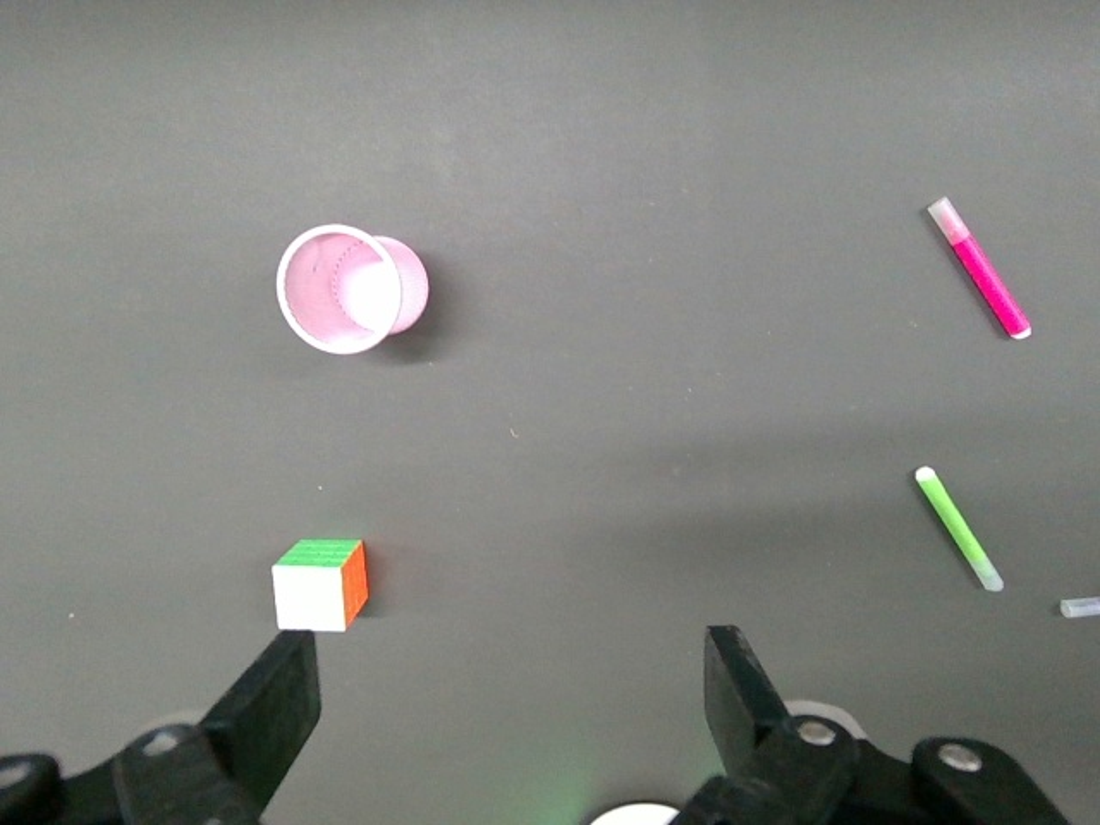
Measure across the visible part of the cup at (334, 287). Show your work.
Physical span ≈ 11.0 cm
Edge pixels: (277, 271), (420, 313)
Span in pixels = √((420 - 277)² + (313 - 271)²) = 149 px
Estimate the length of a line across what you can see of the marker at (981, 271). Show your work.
Physical span ≈ 13.2 cm
Edge pixels: (936, 201), (1025, 338)
Span in pixels = √((1025 - 936)² + (338 - 201)²) = 163 px
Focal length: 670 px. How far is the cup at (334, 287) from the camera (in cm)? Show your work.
Depth = focal length · physical span / span in pixels = 670 · 11.0 / 149 = 49.5 cm
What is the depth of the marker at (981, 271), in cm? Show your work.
Depth = focal length · physical span / span in pixels = 670 · 13.2 / 163 = 54.3 cm
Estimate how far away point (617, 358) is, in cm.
56.4
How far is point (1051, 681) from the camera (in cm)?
60.4
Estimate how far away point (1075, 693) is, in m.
0.604
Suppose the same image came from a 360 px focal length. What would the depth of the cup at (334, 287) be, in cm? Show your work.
Depth = focal length · physical span / span in pixels = 360 · 11.0 / 149 = 26.6 cm
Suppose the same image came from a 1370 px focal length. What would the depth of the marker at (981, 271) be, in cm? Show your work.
Depth = focal length · physical span / span in pixels = 1370 · 13.2 / 163 = 110.9 cm
